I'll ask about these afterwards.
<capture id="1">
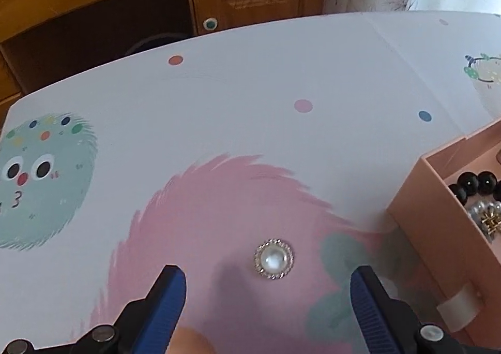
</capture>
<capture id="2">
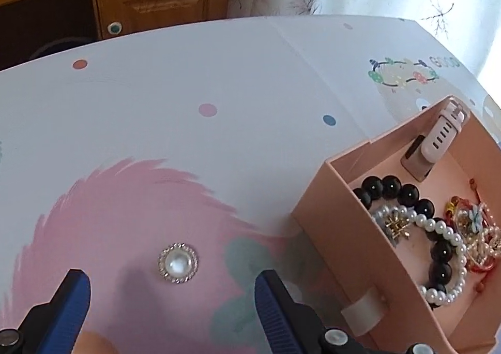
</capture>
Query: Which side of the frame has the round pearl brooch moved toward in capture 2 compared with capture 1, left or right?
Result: left
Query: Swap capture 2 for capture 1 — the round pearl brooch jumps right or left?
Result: right
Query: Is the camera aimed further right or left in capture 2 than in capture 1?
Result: right
